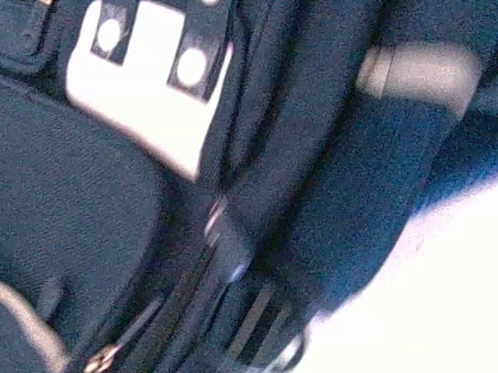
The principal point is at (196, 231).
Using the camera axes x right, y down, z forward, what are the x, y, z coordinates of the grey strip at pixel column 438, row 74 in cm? (7.4, -4.8, 15.3)
